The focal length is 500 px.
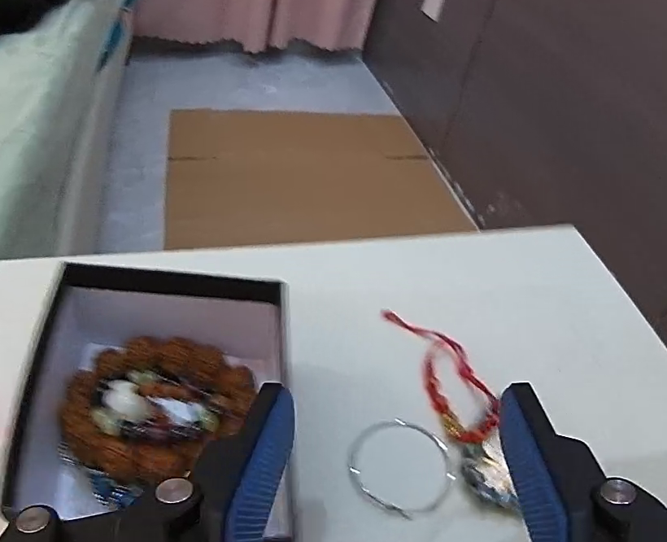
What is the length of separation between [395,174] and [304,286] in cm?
97.2

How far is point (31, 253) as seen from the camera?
373 mm

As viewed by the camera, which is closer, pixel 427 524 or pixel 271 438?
pixel 271 438

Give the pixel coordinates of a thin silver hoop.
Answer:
(397,467)

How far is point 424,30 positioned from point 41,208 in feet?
3.953

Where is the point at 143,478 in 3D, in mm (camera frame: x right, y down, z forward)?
(-77, 81, 176)

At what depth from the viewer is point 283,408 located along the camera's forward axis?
116mm

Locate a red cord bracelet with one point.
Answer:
(450,378)

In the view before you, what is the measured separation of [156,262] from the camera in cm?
29.4

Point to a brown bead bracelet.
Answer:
[157, 414]

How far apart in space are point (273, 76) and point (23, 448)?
5.029 ft

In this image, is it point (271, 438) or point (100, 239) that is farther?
point (100, 239)

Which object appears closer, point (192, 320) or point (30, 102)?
point (192, 320)

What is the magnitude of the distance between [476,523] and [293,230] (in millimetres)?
842

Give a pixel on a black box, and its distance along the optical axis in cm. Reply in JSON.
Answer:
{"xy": [41, 361], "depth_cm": 17.7}

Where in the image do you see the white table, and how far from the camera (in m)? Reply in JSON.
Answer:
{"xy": [551, 316], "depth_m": 0.318}

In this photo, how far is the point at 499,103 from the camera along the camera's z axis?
101.2 cm

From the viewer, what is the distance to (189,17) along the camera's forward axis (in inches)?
55.64

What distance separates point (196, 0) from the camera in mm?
1370

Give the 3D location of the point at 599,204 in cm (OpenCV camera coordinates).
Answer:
(45.5, -11.5, 77.2)

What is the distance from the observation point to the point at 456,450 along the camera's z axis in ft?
0.786

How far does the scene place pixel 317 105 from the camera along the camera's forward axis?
4.655 feet
